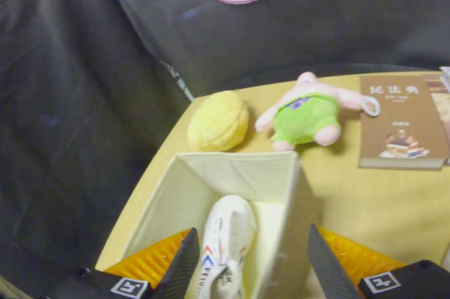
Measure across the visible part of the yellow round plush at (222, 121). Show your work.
Real size ≈ 14.2 cm
Opposite edges: (190, 121), (248, 121)
Size in pixels = 248 - 190 = 58 px
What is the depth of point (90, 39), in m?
0.556
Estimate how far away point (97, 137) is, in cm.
60.6
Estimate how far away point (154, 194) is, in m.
0.278
